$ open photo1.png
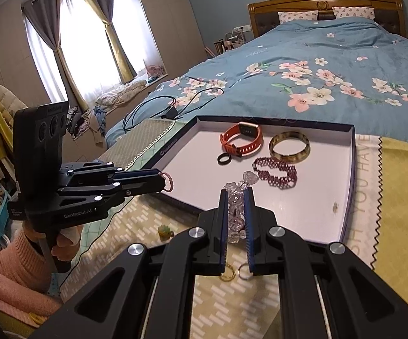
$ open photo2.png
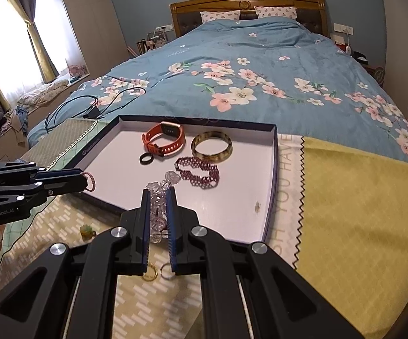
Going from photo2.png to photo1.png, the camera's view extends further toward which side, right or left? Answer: Left.
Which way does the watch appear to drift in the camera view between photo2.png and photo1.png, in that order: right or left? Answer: Right.
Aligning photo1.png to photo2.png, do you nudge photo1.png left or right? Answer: Left.
